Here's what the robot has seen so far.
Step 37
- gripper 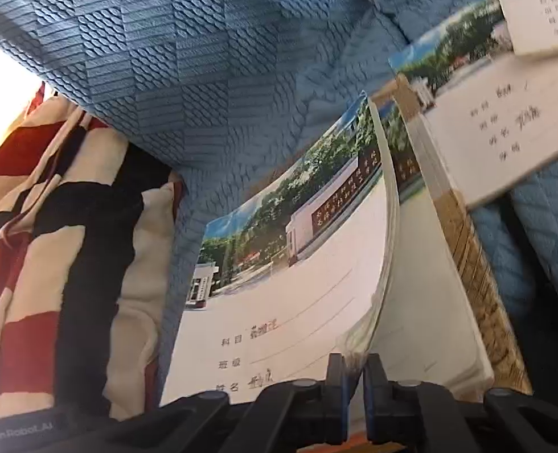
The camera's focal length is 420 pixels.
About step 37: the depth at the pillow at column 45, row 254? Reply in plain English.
I'd say 17.5 inches.
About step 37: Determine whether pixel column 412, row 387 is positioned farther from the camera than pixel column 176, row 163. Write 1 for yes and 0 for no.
0
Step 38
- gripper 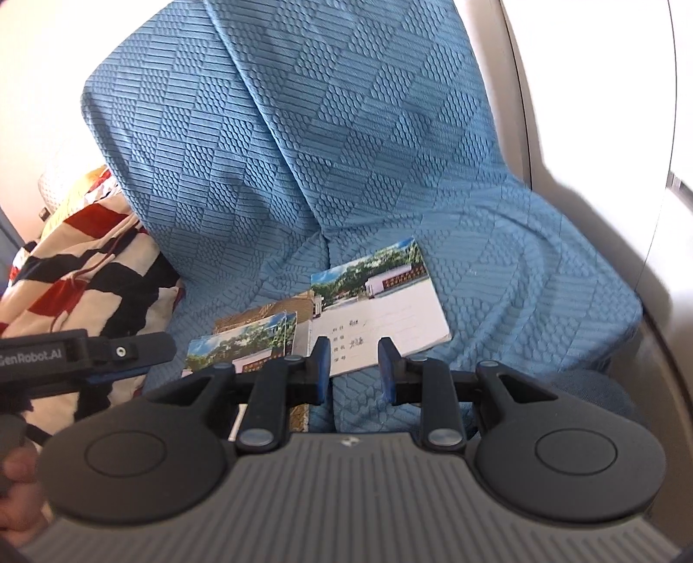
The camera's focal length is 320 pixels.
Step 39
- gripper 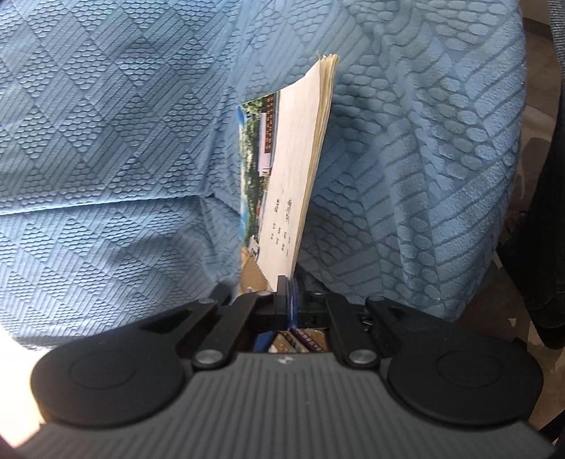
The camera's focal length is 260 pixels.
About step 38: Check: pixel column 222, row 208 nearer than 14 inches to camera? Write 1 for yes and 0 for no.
0
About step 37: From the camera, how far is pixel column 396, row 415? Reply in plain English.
It's 3.4 inches away.
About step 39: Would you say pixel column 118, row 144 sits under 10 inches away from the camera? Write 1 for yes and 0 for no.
0
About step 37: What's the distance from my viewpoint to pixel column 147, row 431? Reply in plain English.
It's 3.0 inches away.
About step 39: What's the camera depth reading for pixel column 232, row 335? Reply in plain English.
About 2.7 inches.
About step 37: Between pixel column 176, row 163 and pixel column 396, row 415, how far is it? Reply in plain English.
Around 19.4 inches.
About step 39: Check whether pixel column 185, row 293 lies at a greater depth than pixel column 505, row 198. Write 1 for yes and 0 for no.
1
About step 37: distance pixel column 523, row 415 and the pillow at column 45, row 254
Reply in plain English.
~19.5 inches
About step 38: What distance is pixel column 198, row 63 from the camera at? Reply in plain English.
Roughly 15.5 inches from the viewpoint.
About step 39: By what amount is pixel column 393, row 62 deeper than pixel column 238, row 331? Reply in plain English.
About 2.5 inches further away.
